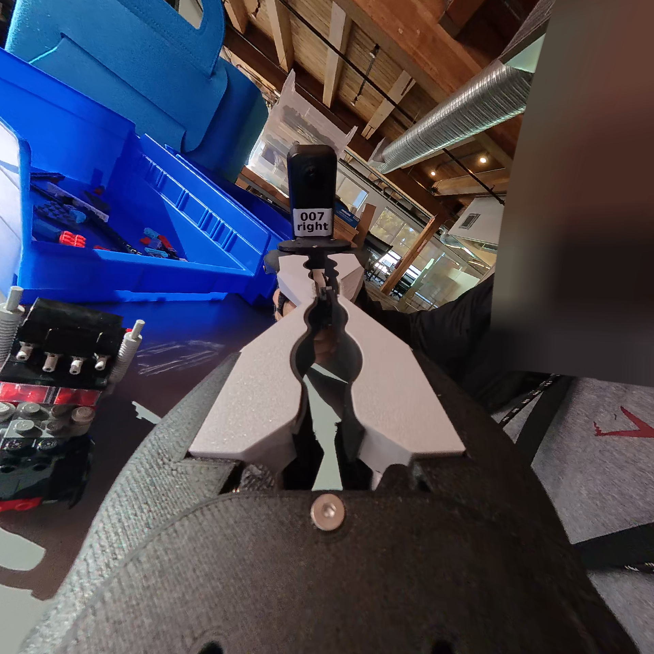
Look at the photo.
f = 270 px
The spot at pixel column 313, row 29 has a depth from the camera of 3971 millimeters.
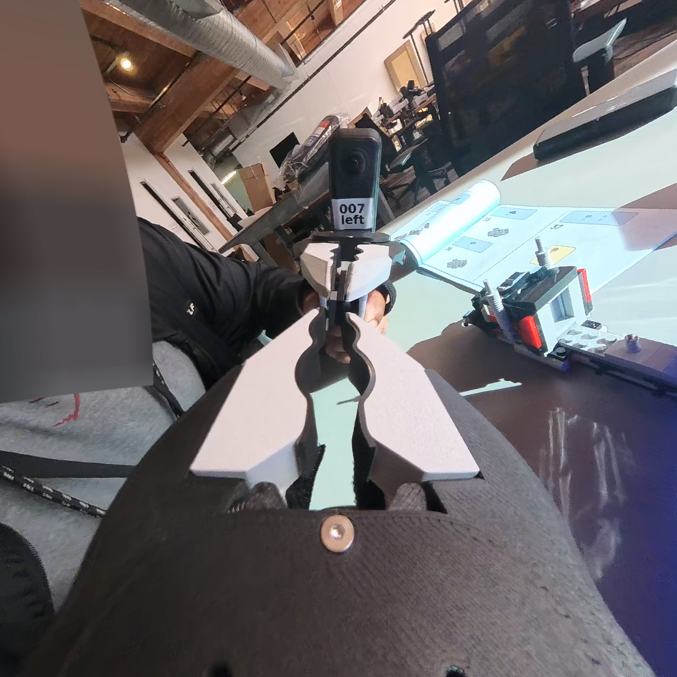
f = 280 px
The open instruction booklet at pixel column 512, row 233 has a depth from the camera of 307 millimeters.
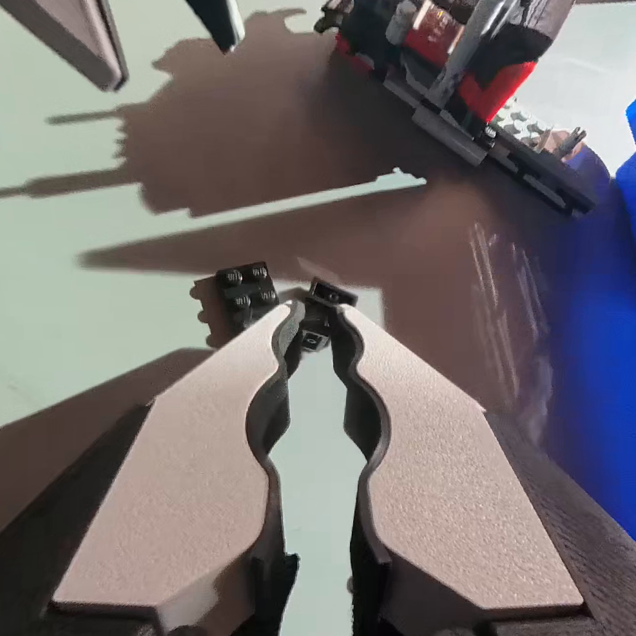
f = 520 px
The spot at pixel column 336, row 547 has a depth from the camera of 143 millimeters.
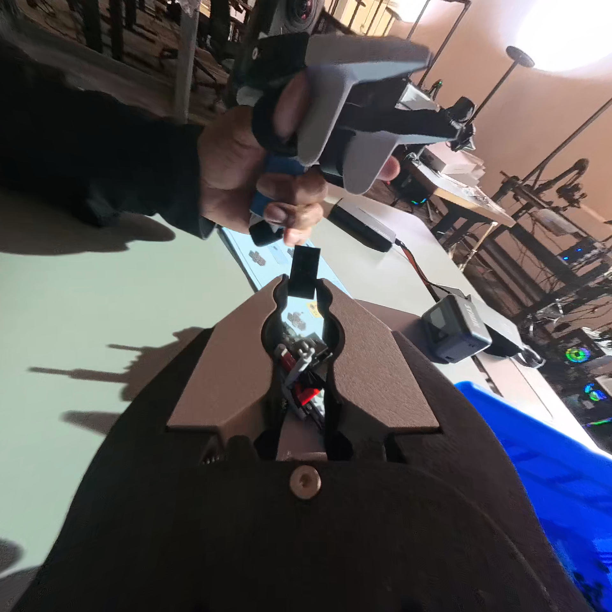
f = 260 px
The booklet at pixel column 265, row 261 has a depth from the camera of 310 millimeters.
